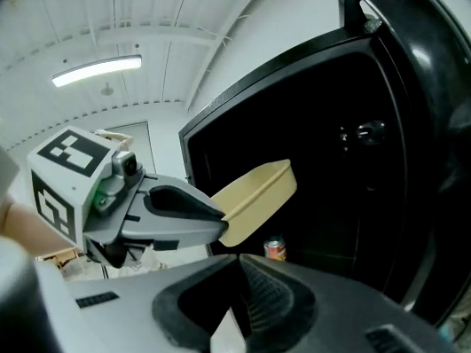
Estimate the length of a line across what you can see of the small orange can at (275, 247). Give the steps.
Physical size ~ 6.2 cm
Opposite edges: (263, 247), (286, 247)
Size in the image = 286 - 263 = 23 px
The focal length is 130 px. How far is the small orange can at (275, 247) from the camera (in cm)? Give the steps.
Distance from the camera = focal length * physical size / size in the image = 130 * 6.2 / 23 = 35.0 cm
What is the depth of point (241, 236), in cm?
16.0
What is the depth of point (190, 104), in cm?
262.0
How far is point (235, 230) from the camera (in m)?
0.16
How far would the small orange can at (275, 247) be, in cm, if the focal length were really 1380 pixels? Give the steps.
Distance from the camera = focal length * physical size / size in the image = 1380 * 6.2 / 23 = 372.0 cm
